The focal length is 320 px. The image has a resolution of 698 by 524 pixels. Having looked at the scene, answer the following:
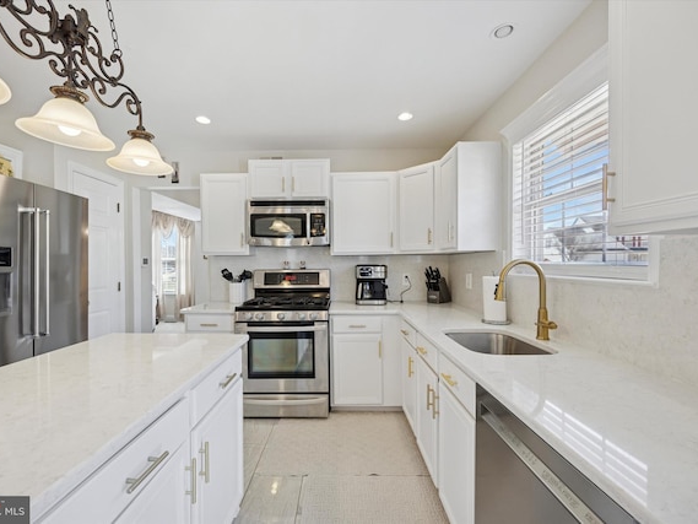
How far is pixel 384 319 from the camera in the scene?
276cm

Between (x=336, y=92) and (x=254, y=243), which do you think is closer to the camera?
(x=336, y=92)

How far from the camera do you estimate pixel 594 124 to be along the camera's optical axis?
1.48 metres

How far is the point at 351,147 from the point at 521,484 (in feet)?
10.2

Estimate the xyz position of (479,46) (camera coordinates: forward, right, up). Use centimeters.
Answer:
(178, 72, 120)

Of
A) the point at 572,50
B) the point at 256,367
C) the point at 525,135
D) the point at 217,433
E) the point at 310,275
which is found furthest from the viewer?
the point at 310,275

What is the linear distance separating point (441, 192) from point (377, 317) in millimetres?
1190

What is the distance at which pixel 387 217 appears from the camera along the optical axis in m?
3.10

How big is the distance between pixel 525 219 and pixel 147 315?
13.5 feet

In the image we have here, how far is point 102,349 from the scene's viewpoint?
4.32ft

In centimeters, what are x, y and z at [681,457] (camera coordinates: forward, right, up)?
(67, 68, -40)

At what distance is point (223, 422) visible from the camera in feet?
4.36

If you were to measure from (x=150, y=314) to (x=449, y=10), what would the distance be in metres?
4.19

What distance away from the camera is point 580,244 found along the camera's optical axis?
161 cm

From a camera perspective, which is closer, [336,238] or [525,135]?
[525,135]

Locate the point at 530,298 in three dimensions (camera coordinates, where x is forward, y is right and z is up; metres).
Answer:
(1.93, 1.08, -0.22)

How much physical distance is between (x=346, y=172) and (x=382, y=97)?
3.39 feet

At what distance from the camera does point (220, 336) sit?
5.16ft

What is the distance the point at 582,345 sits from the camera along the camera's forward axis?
4.94 ft

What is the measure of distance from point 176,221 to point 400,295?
597 cm

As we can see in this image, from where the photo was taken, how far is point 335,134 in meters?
2.99

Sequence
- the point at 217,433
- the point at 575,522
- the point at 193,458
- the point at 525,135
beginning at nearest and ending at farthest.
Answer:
the point at 575,522 → the point at 193,458 → the point at 217,433 → the point at 525,135

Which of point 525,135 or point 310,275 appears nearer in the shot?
point 525,135
